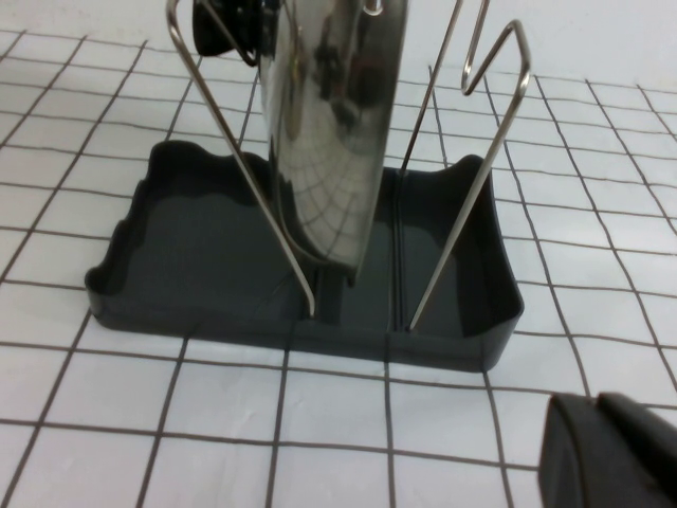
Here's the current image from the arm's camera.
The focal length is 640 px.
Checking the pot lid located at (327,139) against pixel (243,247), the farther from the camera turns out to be pixel (243,247).
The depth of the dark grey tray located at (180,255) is 36.6 centimeters.
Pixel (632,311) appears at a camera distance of 38.1 centimeters.
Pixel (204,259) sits 36.6 centimeters from the camera.
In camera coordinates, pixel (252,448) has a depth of 28.0 centimeters.
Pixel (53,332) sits 31.4 centimeters from the camera.
